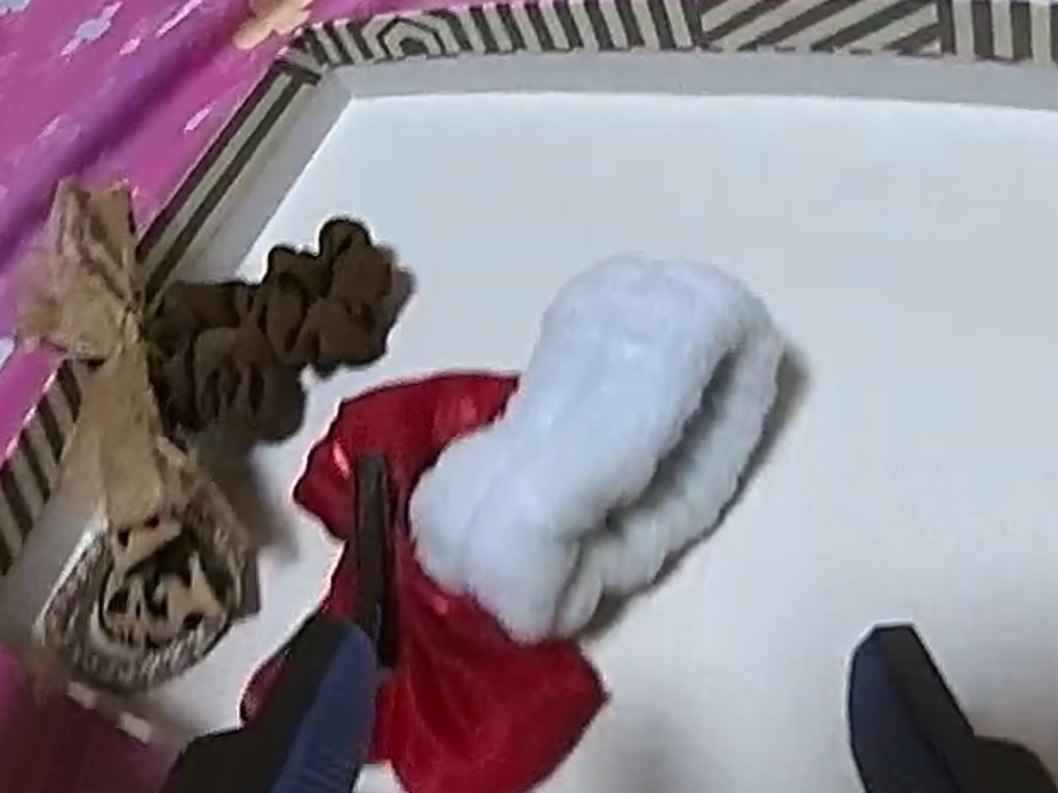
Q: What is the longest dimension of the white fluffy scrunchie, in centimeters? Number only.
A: 8
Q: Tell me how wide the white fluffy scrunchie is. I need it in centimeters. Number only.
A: 5
